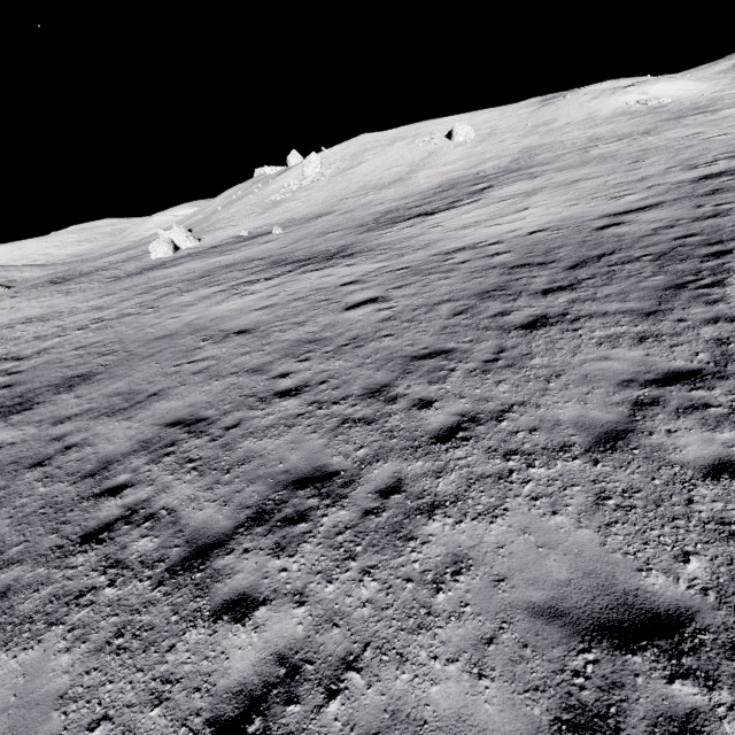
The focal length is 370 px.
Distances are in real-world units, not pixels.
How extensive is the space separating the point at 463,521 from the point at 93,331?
880 inches

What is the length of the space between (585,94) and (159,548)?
70735mm

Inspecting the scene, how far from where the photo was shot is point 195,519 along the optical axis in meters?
5.58

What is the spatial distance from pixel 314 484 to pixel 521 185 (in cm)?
2830

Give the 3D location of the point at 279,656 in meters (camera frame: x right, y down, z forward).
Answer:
(-0.87, 2.85, 3.63)

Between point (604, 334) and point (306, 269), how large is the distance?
15810 millimetres

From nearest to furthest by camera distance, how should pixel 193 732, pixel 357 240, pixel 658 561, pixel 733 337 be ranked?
1. pixel 193 732
2. pixel 658 561
3. pixel 733 337
4. pixel 357 240

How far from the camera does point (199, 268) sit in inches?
1217

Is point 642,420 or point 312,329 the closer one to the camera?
point 642,420

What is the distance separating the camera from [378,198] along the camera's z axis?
4103 centimetres

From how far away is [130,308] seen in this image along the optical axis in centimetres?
2280

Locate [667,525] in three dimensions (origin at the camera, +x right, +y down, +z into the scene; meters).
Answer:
(3.13, 1.64, 3.82)

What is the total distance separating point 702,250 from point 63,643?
49.4 ft

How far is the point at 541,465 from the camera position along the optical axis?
16.0ft

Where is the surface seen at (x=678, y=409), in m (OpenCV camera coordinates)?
(4.37, 0.59, 5.17)

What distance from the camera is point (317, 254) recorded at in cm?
2306

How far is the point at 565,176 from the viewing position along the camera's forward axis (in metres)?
25.6

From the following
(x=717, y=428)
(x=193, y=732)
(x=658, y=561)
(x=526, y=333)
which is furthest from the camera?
(x=526, y=333)

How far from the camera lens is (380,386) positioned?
770 cm

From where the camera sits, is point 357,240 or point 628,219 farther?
point 357,240

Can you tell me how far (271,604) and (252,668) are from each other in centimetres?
60

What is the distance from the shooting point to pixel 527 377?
671 cm

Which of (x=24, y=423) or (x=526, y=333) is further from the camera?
(x=24, y=423)
